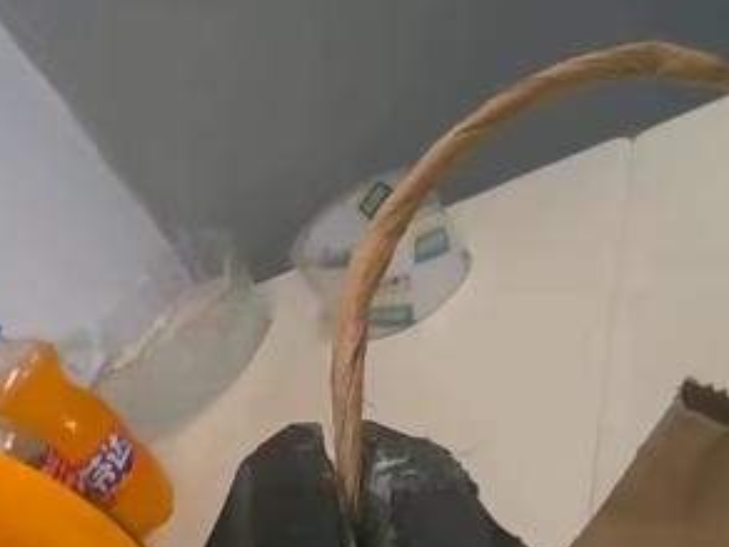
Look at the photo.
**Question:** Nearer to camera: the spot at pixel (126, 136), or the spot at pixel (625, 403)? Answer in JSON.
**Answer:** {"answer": "spot at pixel (625, 403)"}

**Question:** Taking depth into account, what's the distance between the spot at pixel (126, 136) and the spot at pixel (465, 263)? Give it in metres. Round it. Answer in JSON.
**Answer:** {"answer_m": 0.36}

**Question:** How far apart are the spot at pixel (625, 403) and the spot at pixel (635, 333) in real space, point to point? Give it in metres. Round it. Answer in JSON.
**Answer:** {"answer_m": 0.05}

